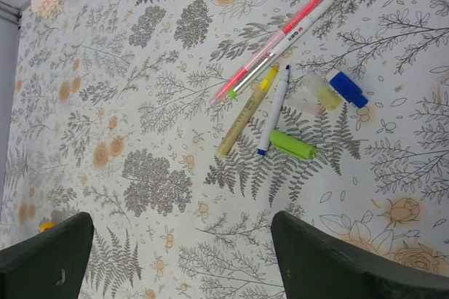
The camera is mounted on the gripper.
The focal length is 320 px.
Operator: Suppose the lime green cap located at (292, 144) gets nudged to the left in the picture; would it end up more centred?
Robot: yes
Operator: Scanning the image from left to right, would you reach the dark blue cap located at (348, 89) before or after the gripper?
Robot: after
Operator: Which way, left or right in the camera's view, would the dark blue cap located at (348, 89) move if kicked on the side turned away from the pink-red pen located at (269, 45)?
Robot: left
